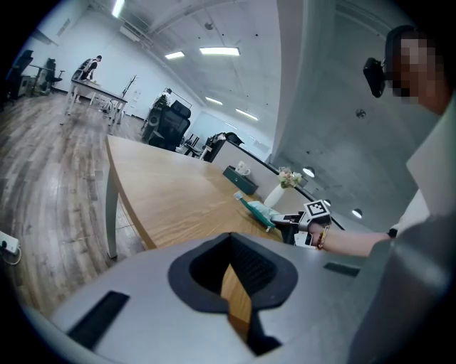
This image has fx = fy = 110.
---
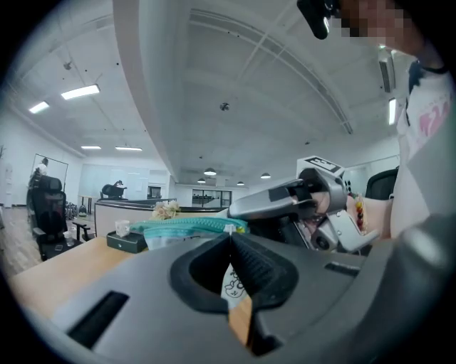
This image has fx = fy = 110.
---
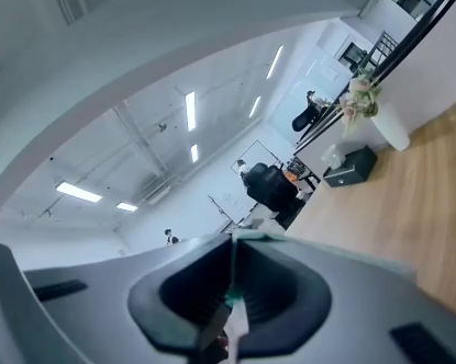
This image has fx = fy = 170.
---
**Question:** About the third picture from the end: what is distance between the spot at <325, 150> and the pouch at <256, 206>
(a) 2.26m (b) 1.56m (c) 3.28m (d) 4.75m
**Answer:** d

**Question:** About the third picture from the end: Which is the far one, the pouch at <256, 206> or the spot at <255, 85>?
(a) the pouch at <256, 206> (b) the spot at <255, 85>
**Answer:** b

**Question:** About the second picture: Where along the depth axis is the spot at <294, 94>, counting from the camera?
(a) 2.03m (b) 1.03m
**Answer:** a

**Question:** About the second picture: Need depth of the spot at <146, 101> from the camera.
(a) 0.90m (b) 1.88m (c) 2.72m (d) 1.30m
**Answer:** a

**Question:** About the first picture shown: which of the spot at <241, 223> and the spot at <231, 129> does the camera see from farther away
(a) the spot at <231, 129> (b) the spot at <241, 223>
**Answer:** a

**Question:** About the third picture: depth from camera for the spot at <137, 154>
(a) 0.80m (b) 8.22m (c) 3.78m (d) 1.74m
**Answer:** c

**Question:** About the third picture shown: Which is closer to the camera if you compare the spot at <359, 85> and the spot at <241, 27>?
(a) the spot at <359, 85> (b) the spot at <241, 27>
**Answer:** a

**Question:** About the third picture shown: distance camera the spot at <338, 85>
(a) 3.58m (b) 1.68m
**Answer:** a

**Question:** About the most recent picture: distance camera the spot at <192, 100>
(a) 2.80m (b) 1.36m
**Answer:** a

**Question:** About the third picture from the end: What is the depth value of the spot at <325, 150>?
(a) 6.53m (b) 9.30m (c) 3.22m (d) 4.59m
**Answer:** c

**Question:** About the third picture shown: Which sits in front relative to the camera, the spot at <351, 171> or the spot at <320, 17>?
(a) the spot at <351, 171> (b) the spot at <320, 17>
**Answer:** a

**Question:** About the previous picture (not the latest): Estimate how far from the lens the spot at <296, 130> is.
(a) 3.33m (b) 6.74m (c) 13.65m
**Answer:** a

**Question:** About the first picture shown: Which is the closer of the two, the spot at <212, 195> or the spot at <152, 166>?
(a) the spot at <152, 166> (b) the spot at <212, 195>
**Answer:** a

